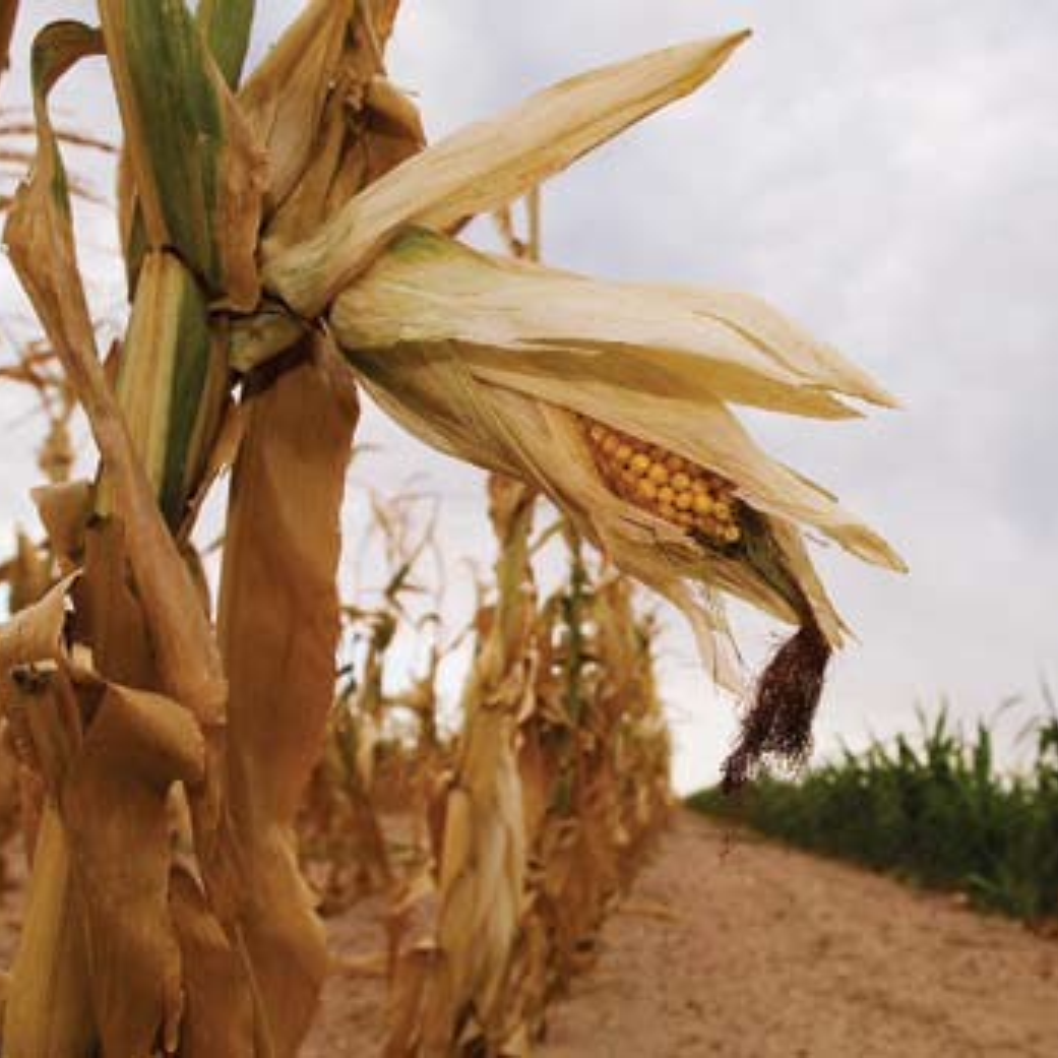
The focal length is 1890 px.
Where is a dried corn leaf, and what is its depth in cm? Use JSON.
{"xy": [96, 394], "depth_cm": 65.1}
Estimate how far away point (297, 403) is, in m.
0.723
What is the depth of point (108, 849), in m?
0.648
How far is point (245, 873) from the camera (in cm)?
73.2
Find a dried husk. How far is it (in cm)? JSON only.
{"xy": [489, 169], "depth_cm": 69.6}
